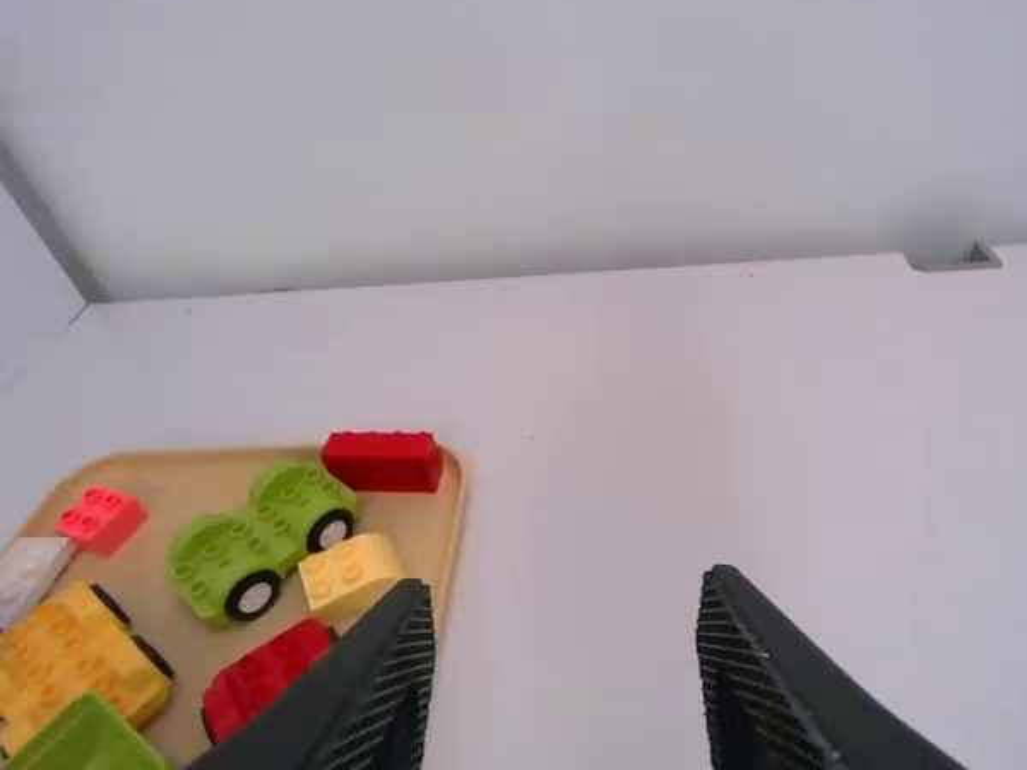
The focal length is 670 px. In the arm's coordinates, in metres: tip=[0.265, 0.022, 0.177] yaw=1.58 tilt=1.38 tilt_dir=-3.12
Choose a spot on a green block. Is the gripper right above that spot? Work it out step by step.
Green block: pixel (88, 740)
Spot straight below the gripper: below the image
Offset right in the image ~ -0.215 m
Offset up in the image ~ 0.071 m
Image right, in the arm's axes = (cos(yaw), sin(yaw)) = (cos(1.58), sin(1.58)) = (-0.009, 1.000)
Image up, in the arm's axes = (-sin(yaw), cos(yaw)) = (-1.000, -0.009)
Move = offset right * image right + offset up * image up = -0.215 * (-0.009, 1.000) + 0.071 * (-1.000, -0.009) = (-0.069, -0.216) m
Goal = tip + move = (0.265, 0.022) + (-0.069, -0.216) = (0.196, -0.194) m
Distance to move = sqrt((-0.069)**2 + (-0.216)**2) = 0.227 m
Lined up (within 0.02 m)? 0.227 >= 0.02, so no
